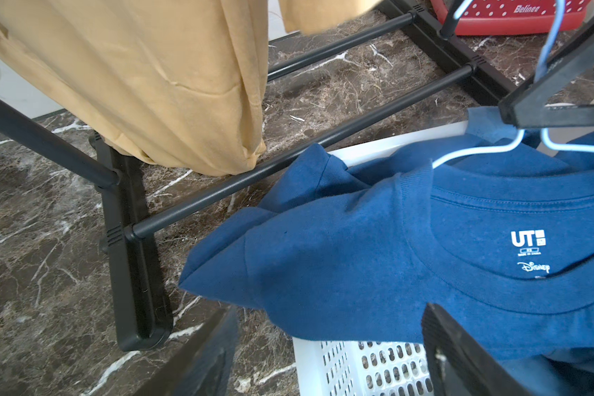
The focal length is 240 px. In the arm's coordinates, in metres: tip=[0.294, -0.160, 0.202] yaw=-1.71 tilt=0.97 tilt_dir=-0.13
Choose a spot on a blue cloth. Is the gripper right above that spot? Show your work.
Blue cloth: pixel (364, 242)
Going straight down, the gripper lands at: (330, 319)
Error right in the picture ≈ 0.024 m
Error up in the picture ≈ 0.046 m
Picture right, in the arm's axes = (cos(yaw), sin(yaw)) = (cos(-1.71), sin(-1.71)) = (-0.139, -0.990)
Picture up, in the arm's axes = (-sin(yaw), cos(yaw)) = (0.990, -0.139)
Move = error right × picture right + error up × picture up = 0.024 × (-0.139, -0.990) + 0.046 × (0.990, -0.139) = (0.042, -0.030) m
Target = tip + move = (0.294, -0.160) + (0.042, -0.030) = (0.336, -0.190) m
Distance to move = √(0.042² + (-0.030)²) = 0.052 m
Lined up (within 0.02 m)? 0.052 ≥ 0.02, so no
